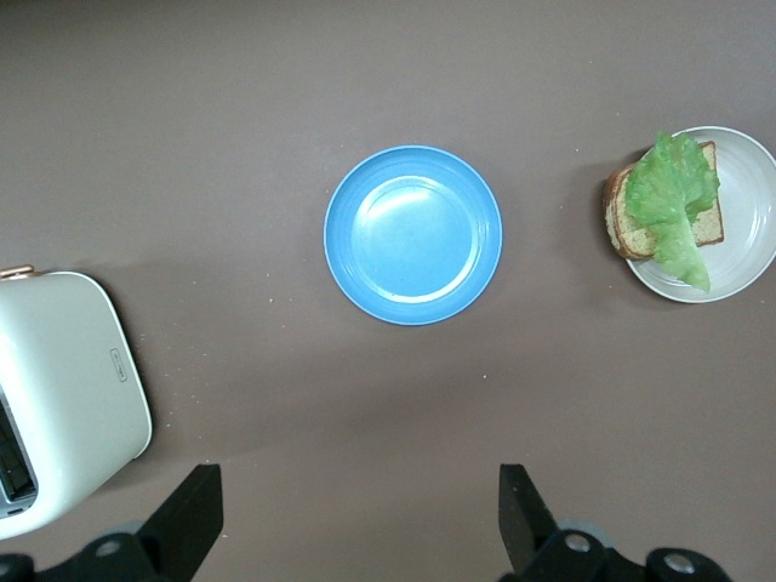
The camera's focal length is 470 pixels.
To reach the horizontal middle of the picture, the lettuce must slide left.
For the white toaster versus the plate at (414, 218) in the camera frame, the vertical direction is down.
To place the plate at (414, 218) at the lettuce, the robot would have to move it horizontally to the right in the image.
